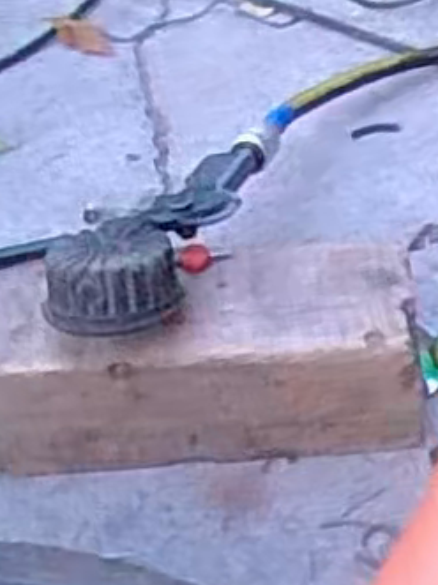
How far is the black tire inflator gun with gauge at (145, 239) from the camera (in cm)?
66.8
